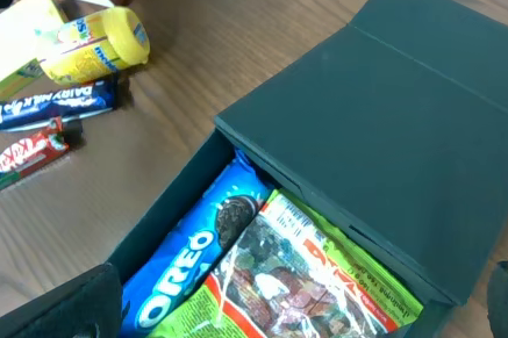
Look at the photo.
<question>To slide the blue packet at (x=158, y=288) away from the lid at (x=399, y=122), which way do I push it, left or right, from the camera's view?</question>
<answer>left</answer>
<question>If y counts upward from the bottom of the image, does max(y of the green packet at (x=298, y=302), y of the lid) equal the y of the green packet at (x=298, y=302)?</question>
<answer>no</answer>
<question>Suppose the lid leans over sideways onto the green packet at (x=298, y=302). Which side of the lid should be propped, right or left, camera's view?</question>
<answer>left</answer>
<question>If the image is rotated 180 degrees, which side of the green packet at (x=298, y=302) does the blue packet at (x=158, y=288) end up on: right or left?</question>
<answer>right</answer>
<question>After rotating the image 180 degrees, would the lid be shown lower than the blue packet at (x=158, y=288)?</question>
<answer>yes</answer>
